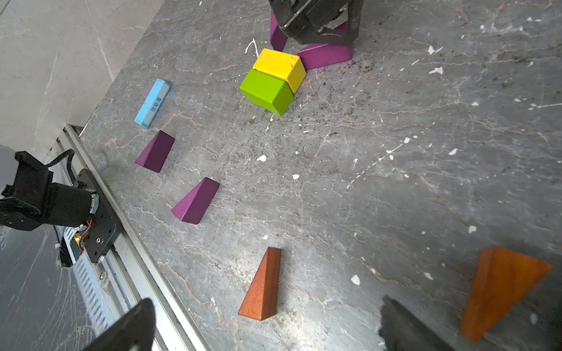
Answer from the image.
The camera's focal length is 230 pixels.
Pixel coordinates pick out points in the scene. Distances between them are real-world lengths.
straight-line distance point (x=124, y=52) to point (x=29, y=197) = 440 millimeters.
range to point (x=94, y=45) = 536 millimeters.
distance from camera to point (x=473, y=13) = 235 millimeters.
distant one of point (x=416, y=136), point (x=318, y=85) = Point (x=318, y=85).
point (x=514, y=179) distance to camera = 183 millimeters.
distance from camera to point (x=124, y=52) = 583 millimeters.
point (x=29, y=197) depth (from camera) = 296 millimeters.
